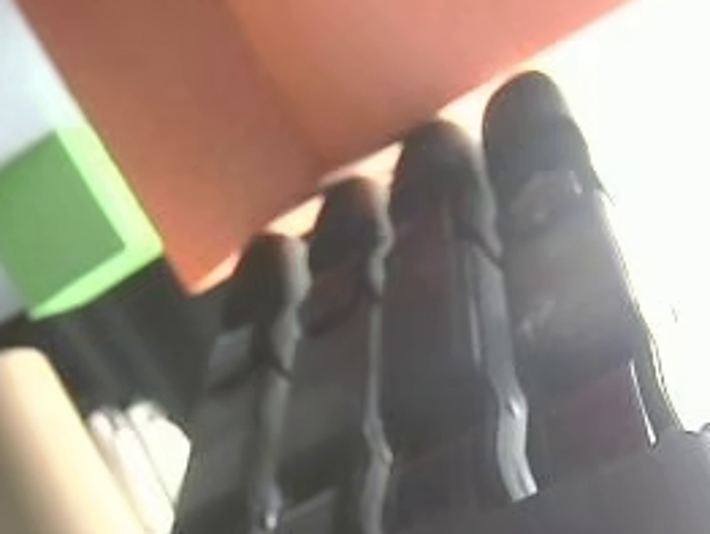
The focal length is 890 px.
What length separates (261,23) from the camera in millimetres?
172

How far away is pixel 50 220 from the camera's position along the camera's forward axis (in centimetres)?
41.8

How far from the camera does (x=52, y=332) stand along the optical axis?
0.861 metres

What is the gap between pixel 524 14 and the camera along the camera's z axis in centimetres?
19.5

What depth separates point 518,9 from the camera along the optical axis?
0.639ft
